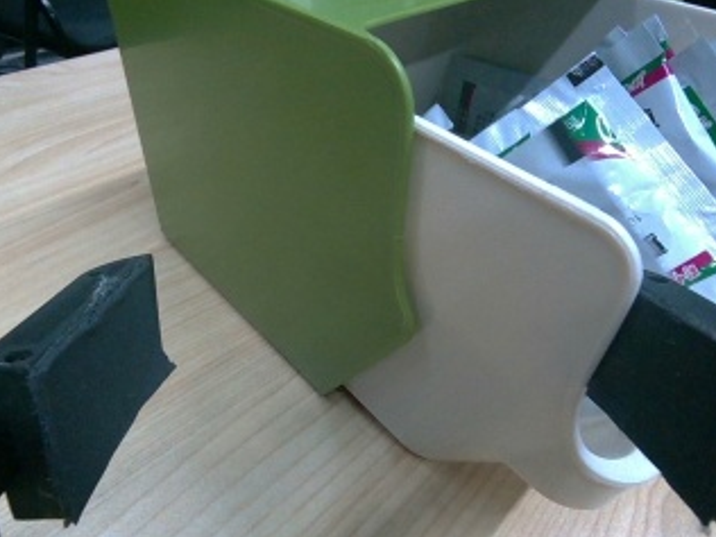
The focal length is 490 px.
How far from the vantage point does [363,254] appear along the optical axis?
121 millimetres

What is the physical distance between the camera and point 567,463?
0.335ft

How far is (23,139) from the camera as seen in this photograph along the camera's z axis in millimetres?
285

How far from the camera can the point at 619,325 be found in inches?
3.09

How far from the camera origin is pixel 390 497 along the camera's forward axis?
6.22 inches

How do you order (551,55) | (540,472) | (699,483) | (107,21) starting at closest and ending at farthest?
1. (699,483)
2. (540,472)
3. (551,55)
4. (107,21)

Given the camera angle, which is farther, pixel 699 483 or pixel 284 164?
pixel 284 164

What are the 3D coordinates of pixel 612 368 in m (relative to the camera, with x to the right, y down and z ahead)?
(0.041, 0.016, 0.081)

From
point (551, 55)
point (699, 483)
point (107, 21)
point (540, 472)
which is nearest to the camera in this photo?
point (699, 483)

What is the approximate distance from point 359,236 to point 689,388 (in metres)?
0.072

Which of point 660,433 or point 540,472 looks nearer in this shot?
point 660,433

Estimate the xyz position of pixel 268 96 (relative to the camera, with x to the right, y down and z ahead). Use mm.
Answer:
(-23, -43, 121)

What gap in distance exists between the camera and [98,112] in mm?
315

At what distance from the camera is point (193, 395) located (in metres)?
0.175

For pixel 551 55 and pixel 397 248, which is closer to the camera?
pixel 397 248

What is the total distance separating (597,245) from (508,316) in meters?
0.024

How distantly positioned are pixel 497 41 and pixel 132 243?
187 millimetres

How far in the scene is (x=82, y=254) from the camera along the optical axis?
0.220 metres

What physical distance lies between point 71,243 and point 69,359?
195 mm

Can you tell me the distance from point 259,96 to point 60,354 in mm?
86

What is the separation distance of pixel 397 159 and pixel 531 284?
34 mm

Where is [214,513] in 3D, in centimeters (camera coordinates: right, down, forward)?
(-4.4, 7.6, 14.8)

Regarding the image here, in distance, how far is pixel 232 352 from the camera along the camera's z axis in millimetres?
191
